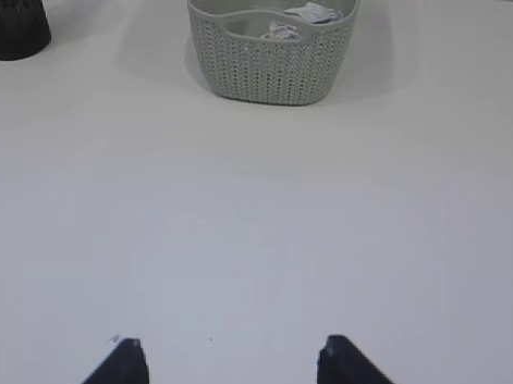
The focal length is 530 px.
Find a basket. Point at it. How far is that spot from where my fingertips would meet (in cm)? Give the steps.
Where the fingertips would meet: pixel (229, 353), depth ≈ 12.1 cm
Basket: pixel (272, 50), depth ≈ 46.9 cm
Ahead = object depth - fingertip depth = 46.9 - 12.1 = 34.8 cm
Right of the fingertips ≈ 3.5 cm
Down from the fingertips ≈ -19.2 cm
Straight-line distance = √(ahead² + right² + down²) = √(34.8² + 3.5² + (-19.2)²) = 39.9 cm
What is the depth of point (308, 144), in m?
0.497
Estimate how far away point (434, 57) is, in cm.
57.9
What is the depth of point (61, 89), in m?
0.548
